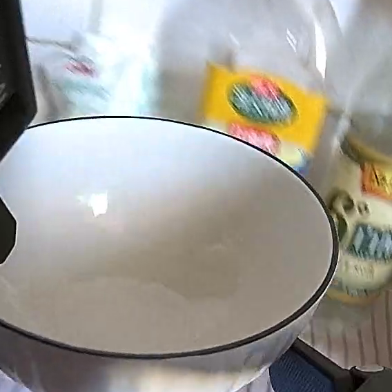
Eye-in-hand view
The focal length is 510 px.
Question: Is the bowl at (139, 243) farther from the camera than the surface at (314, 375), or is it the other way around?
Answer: bowl at (139, 243)

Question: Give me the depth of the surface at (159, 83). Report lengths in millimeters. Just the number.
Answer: 355

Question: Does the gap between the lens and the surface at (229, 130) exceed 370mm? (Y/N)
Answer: N

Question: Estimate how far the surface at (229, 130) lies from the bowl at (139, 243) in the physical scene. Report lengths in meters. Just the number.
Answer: 0.151

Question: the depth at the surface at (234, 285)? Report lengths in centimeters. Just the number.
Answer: 14.2

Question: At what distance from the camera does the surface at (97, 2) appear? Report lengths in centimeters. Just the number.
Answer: 34.2

